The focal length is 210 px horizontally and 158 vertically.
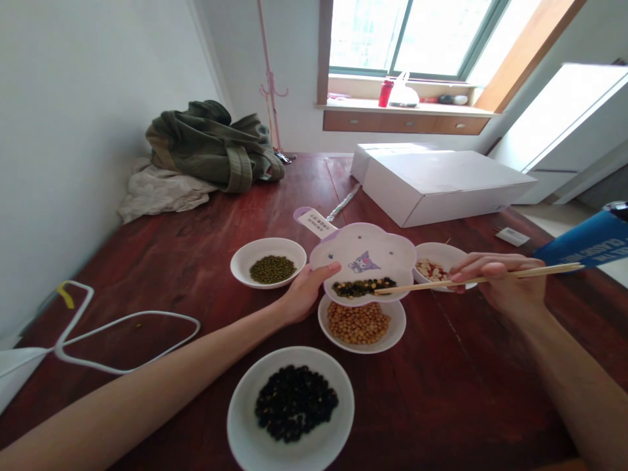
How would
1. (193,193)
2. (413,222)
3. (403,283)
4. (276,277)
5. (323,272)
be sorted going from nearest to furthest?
(323,272)
(403,283)
(276,277)
(413,222)
(193,193)

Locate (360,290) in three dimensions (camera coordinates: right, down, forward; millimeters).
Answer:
(67, 105, 295)

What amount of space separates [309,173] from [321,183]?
0.290ft

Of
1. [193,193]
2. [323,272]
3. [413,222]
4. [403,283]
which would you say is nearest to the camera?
[323,272]

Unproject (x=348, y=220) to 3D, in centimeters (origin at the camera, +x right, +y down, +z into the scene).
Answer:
(8.5, -5.0, 50.2)

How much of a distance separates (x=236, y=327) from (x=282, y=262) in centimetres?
15.6

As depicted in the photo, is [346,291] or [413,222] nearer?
[346,291]

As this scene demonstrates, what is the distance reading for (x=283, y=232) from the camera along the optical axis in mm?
471

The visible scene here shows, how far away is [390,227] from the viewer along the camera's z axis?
489 millimetres

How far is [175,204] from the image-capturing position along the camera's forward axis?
509mm

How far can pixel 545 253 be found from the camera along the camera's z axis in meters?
0.405

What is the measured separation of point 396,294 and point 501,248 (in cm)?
35.9

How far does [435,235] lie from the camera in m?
0.469

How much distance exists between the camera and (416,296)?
1.146ft

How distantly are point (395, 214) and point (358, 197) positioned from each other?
0.138 metres

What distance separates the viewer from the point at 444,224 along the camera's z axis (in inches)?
19.73

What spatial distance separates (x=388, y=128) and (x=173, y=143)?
174.0cm

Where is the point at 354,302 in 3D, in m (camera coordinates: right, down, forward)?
(0.056, 0.120, 0.280)

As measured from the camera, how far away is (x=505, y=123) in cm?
162.7

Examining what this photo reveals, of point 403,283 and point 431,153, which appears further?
point 431,153

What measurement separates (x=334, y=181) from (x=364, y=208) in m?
0.182

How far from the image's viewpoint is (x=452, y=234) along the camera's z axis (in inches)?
18.60
